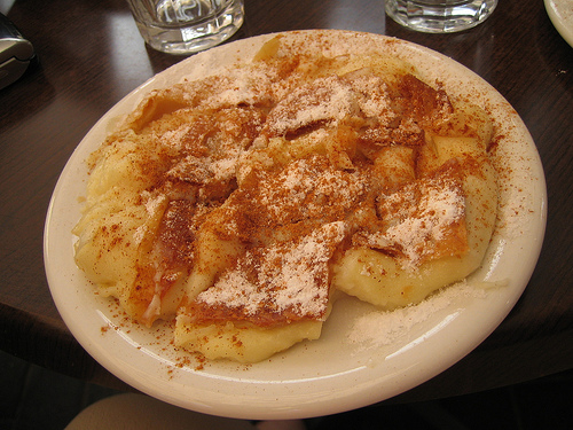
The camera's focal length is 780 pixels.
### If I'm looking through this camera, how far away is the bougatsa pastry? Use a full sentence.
The depth of the bougatsa pastry is 39.9 centimeters.

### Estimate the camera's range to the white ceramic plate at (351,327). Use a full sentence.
The range from the camera to the white ceramic plate at (351,327) is 37.2 centimeters.

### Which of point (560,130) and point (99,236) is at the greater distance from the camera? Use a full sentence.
Between point (99,236) and point (560,130), the one that lies farther from the camera is point (560,130).

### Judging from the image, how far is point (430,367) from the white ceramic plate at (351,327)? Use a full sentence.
Point (430,367) and the white ceramic plate at (351,327) sit about 4.5 centimeters from each other.

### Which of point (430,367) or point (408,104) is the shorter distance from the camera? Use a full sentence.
Point (430,367) and point (408,104) differ in depth, and the closer of them is point (430,367).

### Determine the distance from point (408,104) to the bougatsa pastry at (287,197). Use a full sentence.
Between point (408,104) and the bougatsa pastry at (287,197), the distance is 9.7 centimeters.

